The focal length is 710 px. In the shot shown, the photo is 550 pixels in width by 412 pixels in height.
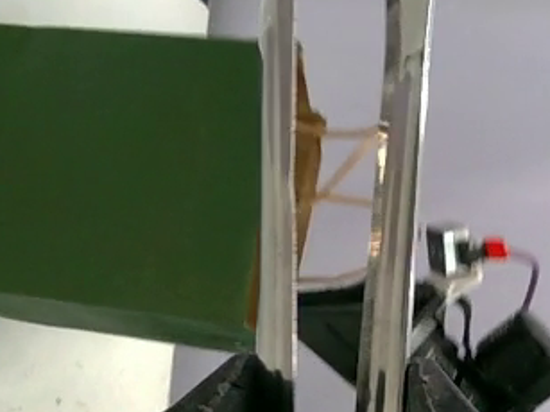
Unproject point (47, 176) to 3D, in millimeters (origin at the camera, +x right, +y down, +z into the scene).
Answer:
(-157, -19, 516)

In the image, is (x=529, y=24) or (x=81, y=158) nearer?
(x=81, y=158)

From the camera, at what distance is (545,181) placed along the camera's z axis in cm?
93.2

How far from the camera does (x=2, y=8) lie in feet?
2.076

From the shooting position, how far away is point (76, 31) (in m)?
0.563

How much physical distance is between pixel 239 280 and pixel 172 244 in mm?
53

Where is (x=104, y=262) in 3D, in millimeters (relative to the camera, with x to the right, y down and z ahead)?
(-111, 38, 479)

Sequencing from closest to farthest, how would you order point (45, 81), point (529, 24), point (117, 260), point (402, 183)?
1. point (402, 183)
2. point (117, 260)
3. point (45, 81)
4. point (529, 24)

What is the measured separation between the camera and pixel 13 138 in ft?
1.759

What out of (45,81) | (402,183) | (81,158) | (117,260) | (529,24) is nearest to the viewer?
(402,183)

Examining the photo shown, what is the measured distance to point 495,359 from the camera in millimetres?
561

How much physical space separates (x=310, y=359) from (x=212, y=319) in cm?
57.8

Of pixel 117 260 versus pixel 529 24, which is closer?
pixel 117 260

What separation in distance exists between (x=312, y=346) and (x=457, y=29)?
61.6 centimetres

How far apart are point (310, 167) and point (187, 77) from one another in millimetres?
130

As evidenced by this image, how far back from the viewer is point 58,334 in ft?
2.407

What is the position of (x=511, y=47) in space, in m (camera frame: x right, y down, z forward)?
(0.324, -0.217, 0.961)

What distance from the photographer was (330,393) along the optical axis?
988 millimetres

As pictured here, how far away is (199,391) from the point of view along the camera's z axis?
0.119 meters

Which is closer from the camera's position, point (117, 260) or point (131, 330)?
point (117, 260)

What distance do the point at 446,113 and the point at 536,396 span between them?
0.512 metres

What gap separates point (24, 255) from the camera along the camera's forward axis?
49.8cm

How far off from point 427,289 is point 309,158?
0.479ft
